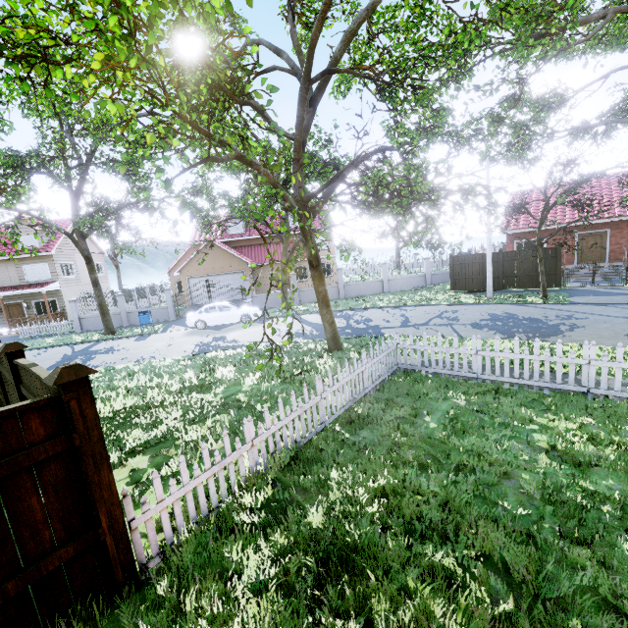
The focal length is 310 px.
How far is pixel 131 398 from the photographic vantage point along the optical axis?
8414 millimetres

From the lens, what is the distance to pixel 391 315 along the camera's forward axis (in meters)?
17.1

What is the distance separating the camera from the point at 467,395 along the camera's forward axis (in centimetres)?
681

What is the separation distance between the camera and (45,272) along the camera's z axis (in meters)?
26.6

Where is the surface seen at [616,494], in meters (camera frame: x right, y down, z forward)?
(3.69, 2.20, 3.83)

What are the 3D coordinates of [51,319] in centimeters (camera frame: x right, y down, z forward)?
(-2134, 44, 2553)

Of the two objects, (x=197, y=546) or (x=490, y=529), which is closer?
(x=490, y=529)

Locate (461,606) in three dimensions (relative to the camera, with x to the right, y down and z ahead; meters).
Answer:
(1.31, 2.60, 2.79)

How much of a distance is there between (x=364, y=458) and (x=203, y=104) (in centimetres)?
1023

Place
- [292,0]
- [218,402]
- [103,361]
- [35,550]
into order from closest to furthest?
[35,550] < [218,402] < [292,0] < [103,361]

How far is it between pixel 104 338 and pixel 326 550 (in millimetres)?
21301

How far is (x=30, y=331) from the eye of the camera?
911 inches

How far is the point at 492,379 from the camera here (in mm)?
7316

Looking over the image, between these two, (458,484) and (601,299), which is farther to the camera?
(601,299)

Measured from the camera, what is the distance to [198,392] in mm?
8805

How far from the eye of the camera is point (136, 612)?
3166mm

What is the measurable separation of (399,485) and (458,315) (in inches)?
504

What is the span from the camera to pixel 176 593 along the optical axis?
310 centimetres

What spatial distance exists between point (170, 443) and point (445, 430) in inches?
210

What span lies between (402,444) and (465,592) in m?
2.44

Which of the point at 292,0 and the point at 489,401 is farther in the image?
the point at 292,0

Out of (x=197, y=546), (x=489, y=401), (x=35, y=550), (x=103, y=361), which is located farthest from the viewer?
(x=103, y=361)

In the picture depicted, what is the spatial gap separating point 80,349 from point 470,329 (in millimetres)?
19994
